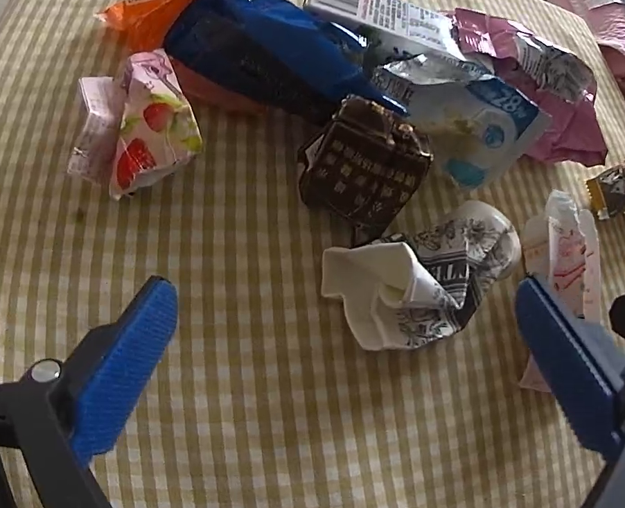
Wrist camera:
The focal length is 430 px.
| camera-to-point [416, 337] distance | 17.6 centimeters. |
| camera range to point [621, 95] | 32.7 centimeters. |
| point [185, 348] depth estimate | 17.5 centimeters. |
